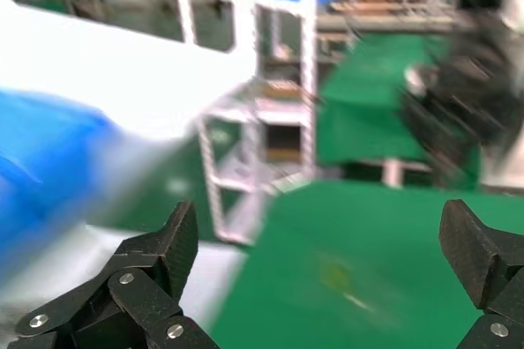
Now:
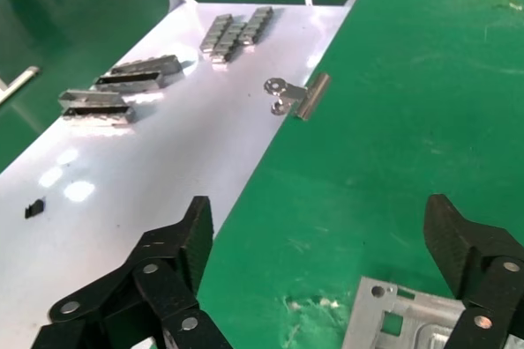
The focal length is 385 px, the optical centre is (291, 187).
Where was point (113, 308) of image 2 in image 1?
on the gripper
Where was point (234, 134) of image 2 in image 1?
out of view
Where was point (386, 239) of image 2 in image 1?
out of view
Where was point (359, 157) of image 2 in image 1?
out of view
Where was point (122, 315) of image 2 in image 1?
on the gripper
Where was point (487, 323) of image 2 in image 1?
on the gripper
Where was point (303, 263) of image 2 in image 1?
out of view
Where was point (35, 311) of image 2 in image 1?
out of view
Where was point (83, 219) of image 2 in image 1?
out of view
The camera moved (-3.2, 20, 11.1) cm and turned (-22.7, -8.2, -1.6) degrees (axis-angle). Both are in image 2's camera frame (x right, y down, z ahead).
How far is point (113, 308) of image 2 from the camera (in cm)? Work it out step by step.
Same point in image 1: it moves with the camera, so can't triangulate
Depth by eye: about 10.4 cm
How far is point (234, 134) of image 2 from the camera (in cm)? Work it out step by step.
Same point in image 1: out of view, so can't triangulate
Depth by eye: about 59.3 cm
